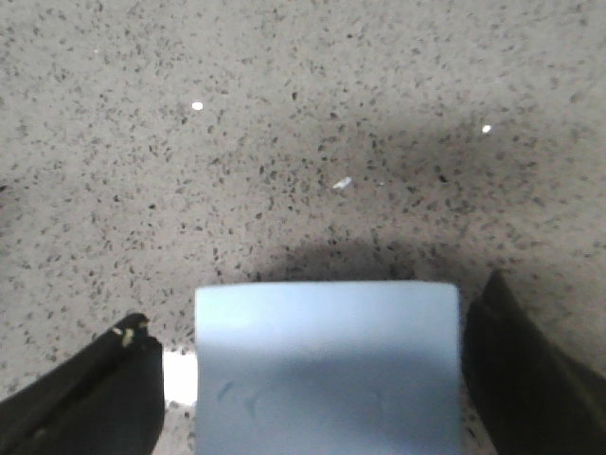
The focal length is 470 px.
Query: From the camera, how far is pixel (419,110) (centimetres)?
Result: 16.6 cm
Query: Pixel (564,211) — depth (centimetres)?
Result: 15.8 cm
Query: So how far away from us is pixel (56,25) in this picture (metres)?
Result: 0.184 m
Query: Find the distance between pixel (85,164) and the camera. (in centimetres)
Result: 17.5 cm
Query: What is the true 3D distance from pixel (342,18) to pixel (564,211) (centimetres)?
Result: 10.3 cm
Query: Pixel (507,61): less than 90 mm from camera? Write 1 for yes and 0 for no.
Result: 0
